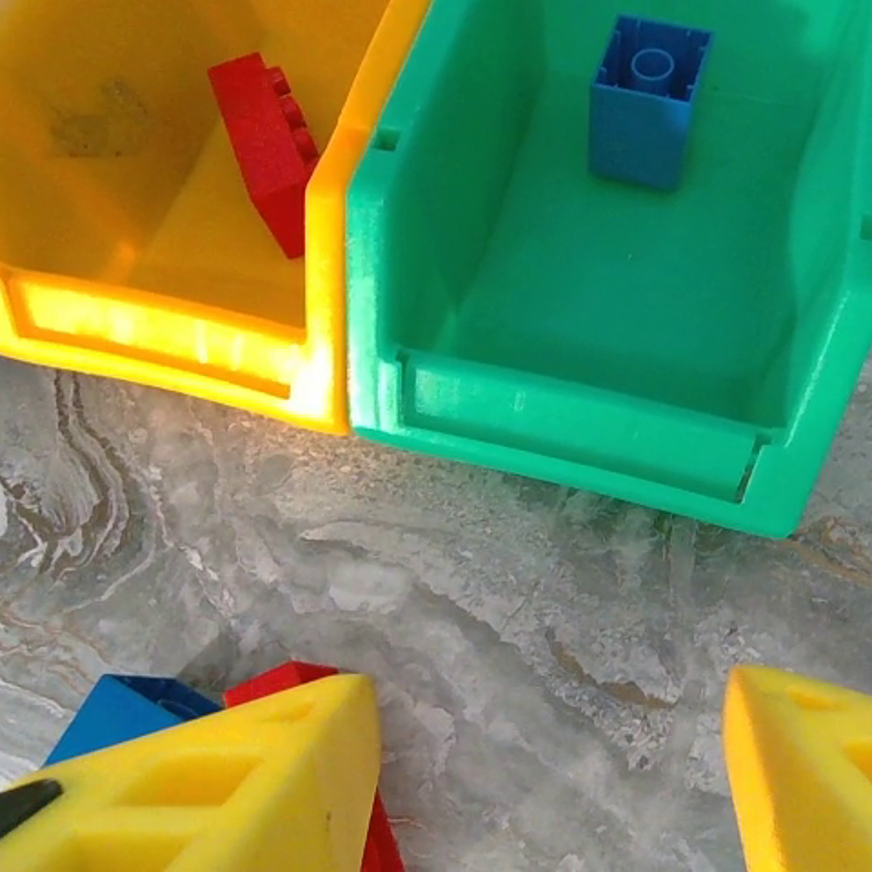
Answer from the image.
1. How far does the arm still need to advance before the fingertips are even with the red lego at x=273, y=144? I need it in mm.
177 millimetres
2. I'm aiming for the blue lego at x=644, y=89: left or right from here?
right
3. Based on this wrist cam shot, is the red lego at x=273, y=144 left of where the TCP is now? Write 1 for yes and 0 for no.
1
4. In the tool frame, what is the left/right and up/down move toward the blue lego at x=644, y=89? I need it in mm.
right by 31 millimetres and up by 76 millimetres
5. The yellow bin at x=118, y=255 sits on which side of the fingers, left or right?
left
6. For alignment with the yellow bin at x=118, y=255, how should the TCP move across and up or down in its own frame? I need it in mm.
left by 148 millimetres and up by 25 millimetres
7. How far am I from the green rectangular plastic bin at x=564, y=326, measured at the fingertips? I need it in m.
0.16 metres
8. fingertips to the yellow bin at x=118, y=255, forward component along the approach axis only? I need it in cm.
18 centimetres
